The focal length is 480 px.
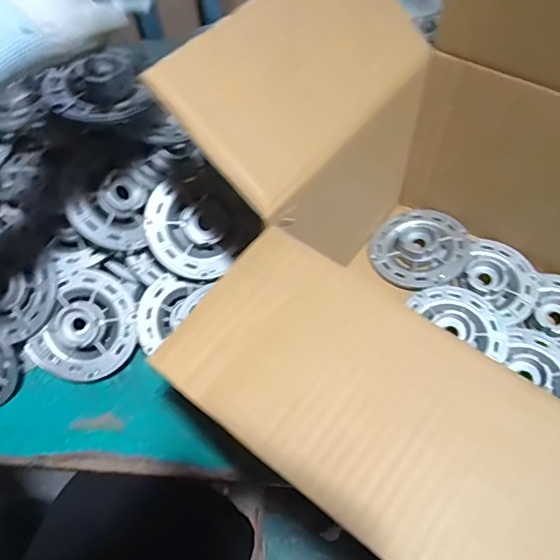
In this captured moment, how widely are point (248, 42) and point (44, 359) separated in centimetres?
36.5

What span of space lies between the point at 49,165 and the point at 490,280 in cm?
47.8

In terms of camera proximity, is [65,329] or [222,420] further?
[65,329]

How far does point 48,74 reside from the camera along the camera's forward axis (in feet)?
1.52

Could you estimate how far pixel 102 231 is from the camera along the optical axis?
459mm

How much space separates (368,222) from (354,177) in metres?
0.06

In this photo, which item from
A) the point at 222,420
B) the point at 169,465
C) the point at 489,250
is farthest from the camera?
the point at 489,250

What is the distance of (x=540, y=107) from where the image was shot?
0.49 m

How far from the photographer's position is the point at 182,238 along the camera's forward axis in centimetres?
48.0

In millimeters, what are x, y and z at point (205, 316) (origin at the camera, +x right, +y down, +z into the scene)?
(-48, 24, 306)

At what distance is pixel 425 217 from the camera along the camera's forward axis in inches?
22.64

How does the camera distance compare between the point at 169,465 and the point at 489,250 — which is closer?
the point at 169,465

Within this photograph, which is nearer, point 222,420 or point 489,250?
point 222,420

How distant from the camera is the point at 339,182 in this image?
50.7cm

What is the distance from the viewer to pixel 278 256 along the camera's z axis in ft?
1.06

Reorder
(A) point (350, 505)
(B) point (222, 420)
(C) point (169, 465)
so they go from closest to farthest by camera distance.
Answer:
(A) point (350, 505)
(B) point (222, 420)
(C) point (169, 465)

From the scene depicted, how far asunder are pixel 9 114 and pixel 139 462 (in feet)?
1.18

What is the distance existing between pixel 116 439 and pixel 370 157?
394 millimetres

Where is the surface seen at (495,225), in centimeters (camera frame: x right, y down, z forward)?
(25.6, -6.4, 56.7)

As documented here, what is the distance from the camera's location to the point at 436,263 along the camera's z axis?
0.54 metres

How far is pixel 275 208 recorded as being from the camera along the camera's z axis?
0.35 metres

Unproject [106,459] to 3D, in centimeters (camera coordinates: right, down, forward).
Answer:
(-17.2, 17.8, 47.2)

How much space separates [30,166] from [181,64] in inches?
9.80
